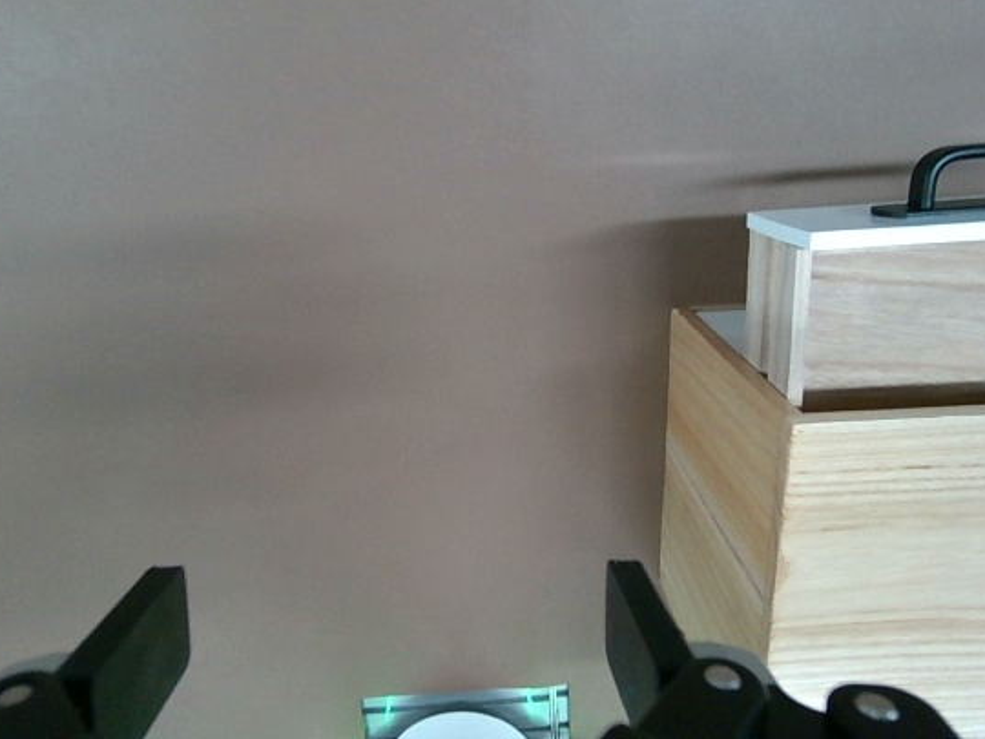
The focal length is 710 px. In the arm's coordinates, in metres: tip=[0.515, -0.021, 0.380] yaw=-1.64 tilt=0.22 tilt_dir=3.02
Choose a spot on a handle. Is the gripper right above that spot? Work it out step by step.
Handle: pixel (923, 181)
Where the gripper would land: (436, 234)
Offset right in the picture ≈ 0.264 m
Offset up in the picture ≈ 0.055 m
Picture right, in the arm's axes = (cos(yaw), sin(yaw)) = (cos(-1.64), sin(-1.64)) = (-0.069, -0.998)
Picture up, in the arm's axes = (-sin(yaw), cos(yaw)) = (0.998, -0.069)
Move = offset right × picture right + offset up × picture up = 0.264 × (-0.069, -0.998) + 0.055 × (0.998, -0.069) = (0.037, -0.267) m
Goal = tip + move = (0.515, -0.021) + (0.037, -0.267) = (0.552, -0.288) m
Length of the move = √(0.037² + (-0.267)²) = 0.270 m
Lined up (within 0.02 m)? 0.270 ≥ 0.02, so no
